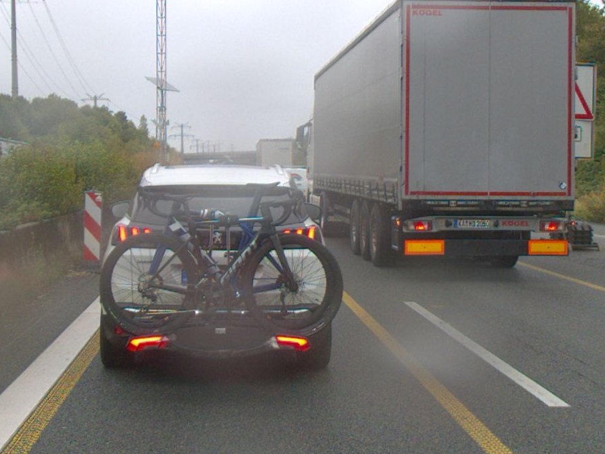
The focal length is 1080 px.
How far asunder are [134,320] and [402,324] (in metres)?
4.41

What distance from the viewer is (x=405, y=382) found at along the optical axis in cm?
811

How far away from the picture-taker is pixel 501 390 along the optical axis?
25.9 ft

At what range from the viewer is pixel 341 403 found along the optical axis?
24.1 feet

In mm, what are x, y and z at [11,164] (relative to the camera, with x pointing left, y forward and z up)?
(4631, 16995, 949)

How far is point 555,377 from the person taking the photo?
27.8 ft

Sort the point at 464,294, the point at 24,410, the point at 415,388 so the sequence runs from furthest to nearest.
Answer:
the point at 464,294
the point at 415,388
the point at 24,410

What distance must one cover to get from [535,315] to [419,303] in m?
1.46

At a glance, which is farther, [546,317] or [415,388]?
[546,317]

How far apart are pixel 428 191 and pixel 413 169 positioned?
0.37 m

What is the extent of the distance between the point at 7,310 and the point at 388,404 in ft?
18.4

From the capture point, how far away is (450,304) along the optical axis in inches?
509

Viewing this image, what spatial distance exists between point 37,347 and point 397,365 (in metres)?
3.20

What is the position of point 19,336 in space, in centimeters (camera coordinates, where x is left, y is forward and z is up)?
(266, 1007, -98)

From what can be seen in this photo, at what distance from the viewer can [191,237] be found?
24.5ft

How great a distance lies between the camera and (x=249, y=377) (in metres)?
7.17

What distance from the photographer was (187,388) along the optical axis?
23.3 ft

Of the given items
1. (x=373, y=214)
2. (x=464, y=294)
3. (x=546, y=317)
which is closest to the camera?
(x=546, y=317)

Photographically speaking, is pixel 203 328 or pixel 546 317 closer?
pixel 203 328

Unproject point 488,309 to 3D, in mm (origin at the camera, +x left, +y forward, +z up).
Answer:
(-2090, 12376, -877)

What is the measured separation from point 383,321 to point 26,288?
164 inches

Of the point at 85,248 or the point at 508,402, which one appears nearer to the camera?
the point at 508,402

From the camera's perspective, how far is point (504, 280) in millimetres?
15804
